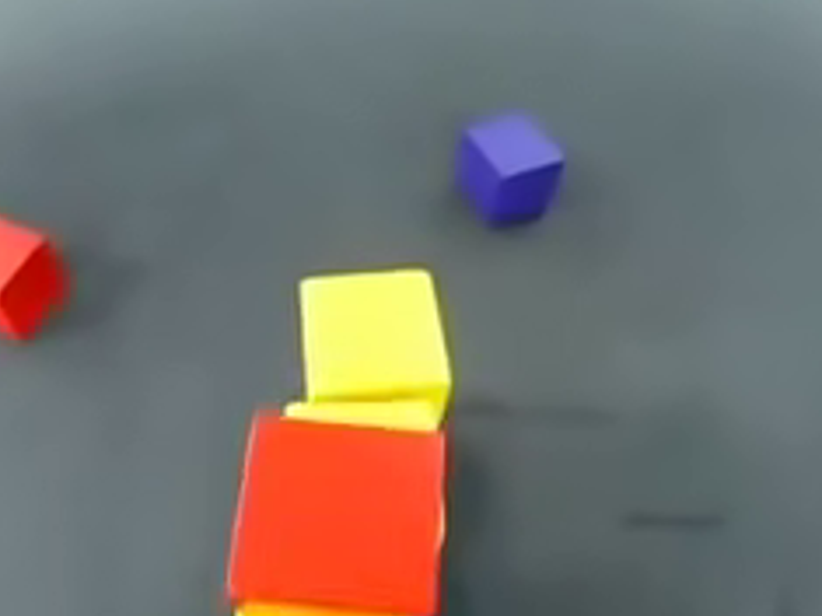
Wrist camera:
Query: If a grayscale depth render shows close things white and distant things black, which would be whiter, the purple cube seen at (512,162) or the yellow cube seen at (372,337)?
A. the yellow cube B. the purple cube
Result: A
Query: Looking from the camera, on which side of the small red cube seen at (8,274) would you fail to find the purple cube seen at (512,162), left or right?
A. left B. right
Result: A
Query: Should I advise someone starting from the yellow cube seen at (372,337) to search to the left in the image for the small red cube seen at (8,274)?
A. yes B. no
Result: A
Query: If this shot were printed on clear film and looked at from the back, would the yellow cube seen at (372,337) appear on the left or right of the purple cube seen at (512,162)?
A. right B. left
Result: A
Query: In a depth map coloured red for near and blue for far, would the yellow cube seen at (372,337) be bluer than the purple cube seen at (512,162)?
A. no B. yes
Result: A
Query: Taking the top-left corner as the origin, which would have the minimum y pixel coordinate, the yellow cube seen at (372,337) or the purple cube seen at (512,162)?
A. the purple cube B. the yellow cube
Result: A
